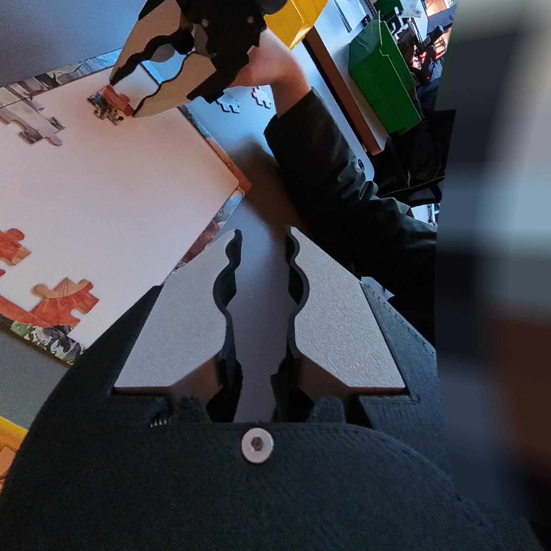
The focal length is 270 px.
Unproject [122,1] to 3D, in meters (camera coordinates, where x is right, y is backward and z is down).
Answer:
(-0.182, -0.294, -0.328)

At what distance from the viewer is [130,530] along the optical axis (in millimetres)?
43

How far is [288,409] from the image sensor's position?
1.137ft

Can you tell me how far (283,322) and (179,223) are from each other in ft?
0.637

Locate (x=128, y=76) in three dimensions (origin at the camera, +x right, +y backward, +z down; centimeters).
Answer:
(-16.5, -28.4, -22.4)

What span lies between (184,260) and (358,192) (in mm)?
295

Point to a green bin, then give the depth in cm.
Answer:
(383, 82), 78.2 cm

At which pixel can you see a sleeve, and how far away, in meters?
(327, 176), 0.410 meters

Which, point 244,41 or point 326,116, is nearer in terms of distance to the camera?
point 244,41

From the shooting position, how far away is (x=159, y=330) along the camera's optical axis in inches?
3.08

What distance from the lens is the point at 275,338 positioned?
37.4cm

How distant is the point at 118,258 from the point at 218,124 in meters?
0.246

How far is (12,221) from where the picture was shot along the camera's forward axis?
0.196 m

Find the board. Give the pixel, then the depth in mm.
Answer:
[81, 176], 234 mm

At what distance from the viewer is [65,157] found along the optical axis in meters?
0.227

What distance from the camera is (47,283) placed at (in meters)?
0.205

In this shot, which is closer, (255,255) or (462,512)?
(462,512)

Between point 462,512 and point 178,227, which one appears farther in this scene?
point 178,227

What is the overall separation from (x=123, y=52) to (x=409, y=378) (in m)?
0.353

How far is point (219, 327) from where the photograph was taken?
0.080 metres
